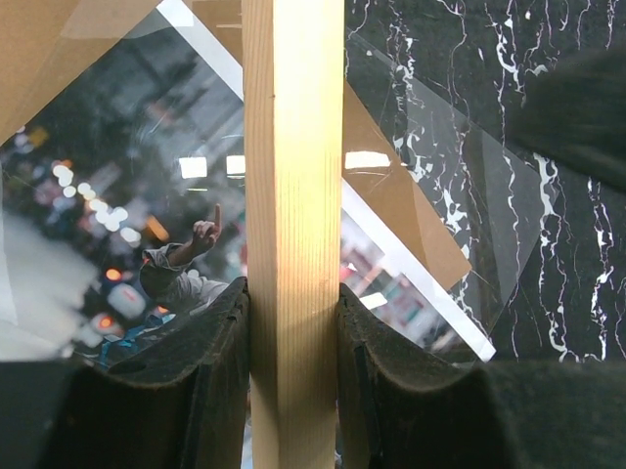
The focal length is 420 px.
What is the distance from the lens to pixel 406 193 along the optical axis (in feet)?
1.14

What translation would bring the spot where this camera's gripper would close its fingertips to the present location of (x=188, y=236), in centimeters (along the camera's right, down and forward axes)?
(-8.3, -1.7, 15.4)

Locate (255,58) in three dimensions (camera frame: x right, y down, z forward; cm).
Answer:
(-1.5, -4.5, 10.7)

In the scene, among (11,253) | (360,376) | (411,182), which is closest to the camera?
(360,376)

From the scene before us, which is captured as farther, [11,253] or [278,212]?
[11,253]

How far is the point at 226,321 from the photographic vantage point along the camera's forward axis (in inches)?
4.07

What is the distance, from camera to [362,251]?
340 millimetres

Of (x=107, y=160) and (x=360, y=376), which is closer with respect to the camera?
(x=360, y=376)

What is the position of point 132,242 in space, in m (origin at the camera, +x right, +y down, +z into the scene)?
(-0.127, 0.006, 0.293)

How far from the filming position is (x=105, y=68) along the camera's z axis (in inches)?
11.04

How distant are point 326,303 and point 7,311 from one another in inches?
10.29

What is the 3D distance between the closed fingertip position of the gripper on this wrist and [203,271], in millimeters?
174

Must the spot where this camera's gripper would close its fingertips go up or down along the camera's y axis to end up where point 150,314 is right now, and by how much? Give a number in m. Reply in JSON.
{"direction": "down", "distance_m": 0.038}

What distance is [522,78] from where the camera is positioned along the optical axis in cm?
37.5

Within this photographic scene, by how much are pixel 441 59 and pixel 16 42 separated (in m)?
0.31

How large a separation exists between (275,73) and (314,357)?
7.6cm

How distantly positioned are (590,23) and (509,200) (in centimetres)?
18.1

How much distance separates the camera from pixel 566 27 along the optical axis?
1.261 feet

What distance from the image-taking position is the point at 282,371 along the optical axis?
11.6 cm

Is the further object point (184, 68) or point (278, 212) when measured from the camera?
point (184, 68)

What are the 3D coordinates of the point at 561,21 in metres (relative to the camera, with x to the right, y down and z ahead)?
(0.222, -0.190, 0.383)

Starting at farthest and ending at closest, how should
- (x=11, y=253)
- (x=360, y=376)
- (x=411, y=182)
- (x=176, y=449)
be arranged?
(x=411, y=182)
(x=11, y=253)
(x=360, y=376)
(x=176, y=449)

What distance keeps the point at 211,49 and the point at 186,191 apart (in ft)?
0.34

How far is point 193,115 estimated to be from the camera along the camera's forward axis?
29.8cm

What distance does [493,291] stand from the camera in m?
0.38

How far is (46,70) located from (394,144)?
25.5cm

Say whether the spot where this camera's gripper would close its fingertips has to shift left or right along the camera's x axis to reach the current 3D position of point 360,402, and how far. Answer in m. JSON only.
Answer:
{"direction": "right", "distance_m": 0.017}
